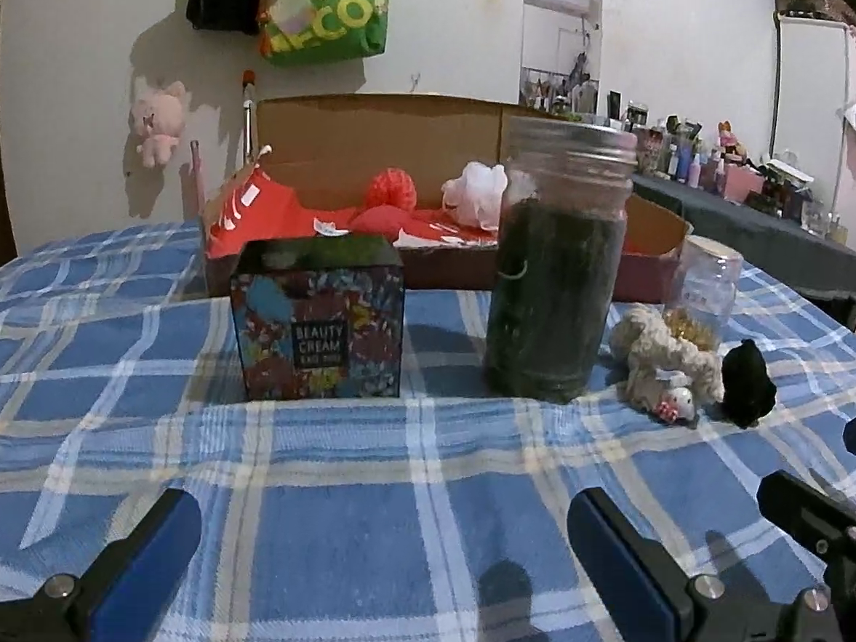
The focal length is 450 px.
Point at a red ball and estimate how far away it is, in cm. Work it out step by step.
Pixel: (391, 186)
Endpoints: (368, 187), (417, 191)
Span in pixels = √((417 − 368)² + (191 − 187)²) = 49 px
Physical span ≈ 4.8 cm
Depth = focal length × physical span / span in pixels = 450 × 4.8 / 49 = 44.1 cm
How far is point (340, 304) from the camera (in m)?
0.173
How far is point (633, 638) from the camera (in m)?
0.066
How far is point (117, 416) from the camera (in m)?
0.181
